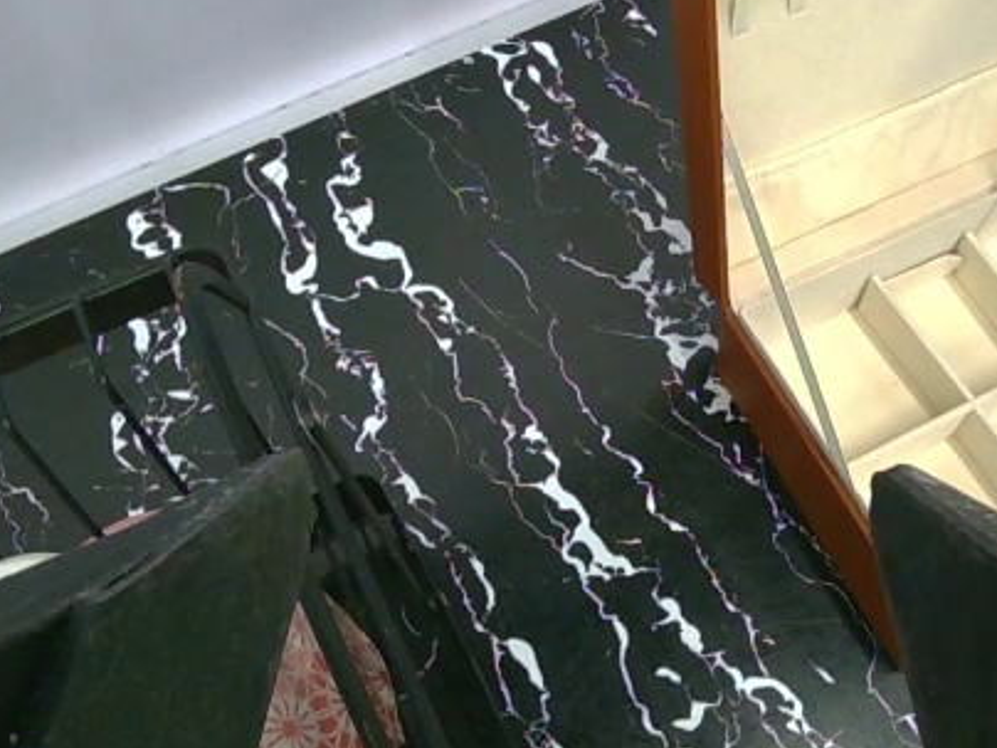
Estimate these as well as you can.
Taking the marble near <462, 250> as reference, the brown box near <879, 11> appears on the right side in the photo.
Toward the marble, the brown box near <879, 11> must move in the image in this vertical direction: down.
